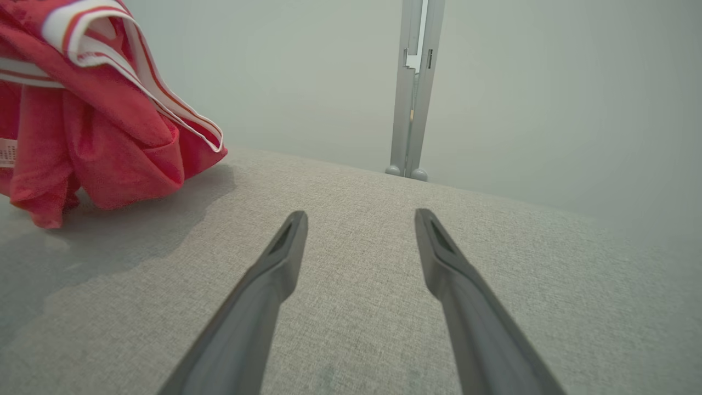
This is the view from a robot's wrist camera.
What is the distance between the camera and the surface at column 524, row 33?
About 0.462 metres from the camera.
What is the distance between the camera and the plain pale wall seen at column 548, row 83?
About 0.483 metres from the camera.
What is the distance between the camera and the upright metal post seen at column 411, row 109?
About 0.613 metres from the camera.
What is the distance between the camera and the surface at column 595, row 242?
About 0.255 metres from the camera.
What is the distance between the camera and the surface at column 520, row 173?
About 0.581 metres from the camera.
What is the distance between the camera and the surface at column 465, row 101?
About 0.558 metres from the camera.
